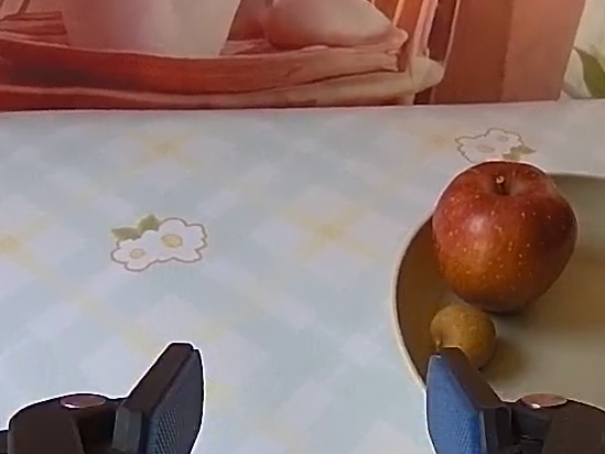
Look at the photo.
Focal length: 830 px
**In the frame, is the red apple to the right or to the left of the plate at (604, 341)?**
left

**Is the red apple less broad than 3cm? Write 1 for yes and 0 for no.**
0

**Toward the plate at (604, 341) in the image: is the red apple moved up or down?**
down

